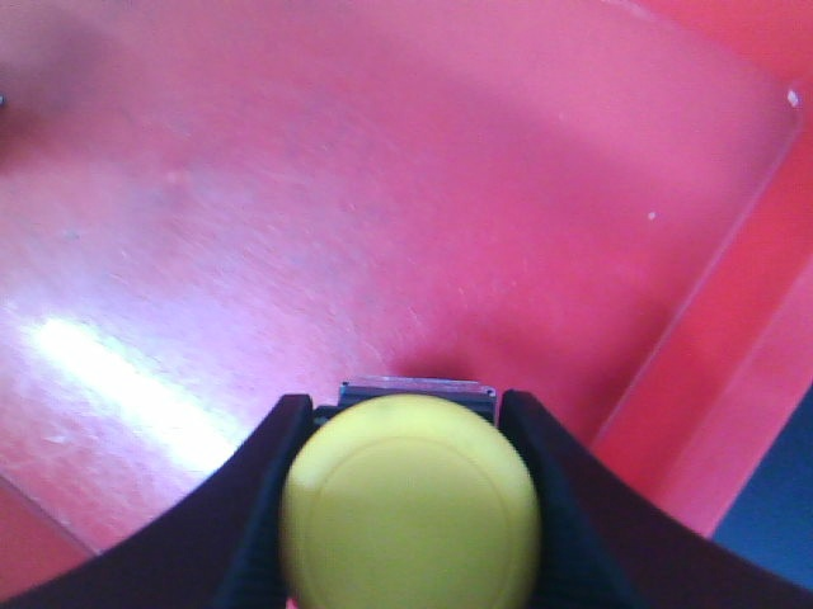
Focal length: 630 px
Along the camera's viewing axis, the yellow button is 94 millimetres out.
